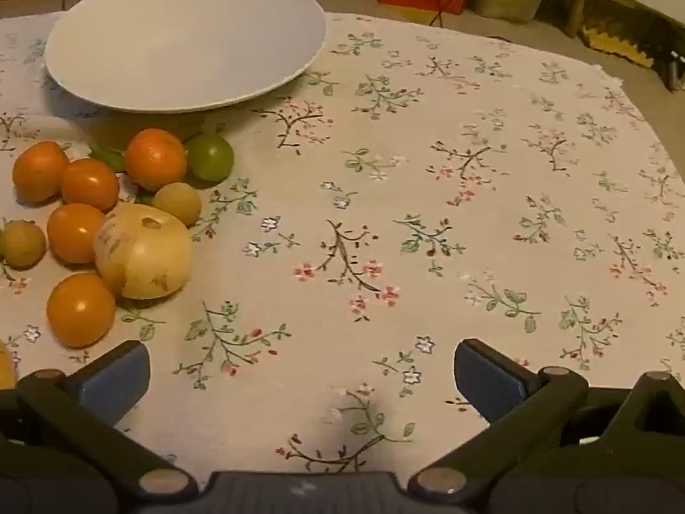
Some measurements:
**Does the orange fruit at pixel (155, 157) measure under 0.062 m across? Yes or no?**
Yes

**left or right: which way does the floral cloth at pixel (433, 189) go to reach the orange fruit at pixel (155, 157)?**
Left

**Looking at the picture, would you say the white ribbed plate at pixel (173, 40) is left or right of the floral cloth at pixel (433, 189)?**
Left

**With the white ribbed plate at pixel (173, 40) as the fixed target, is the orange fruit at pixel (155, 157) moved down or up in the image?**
Up

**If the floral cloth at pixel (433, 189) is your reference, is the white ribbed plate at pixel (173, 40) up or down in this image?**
Up

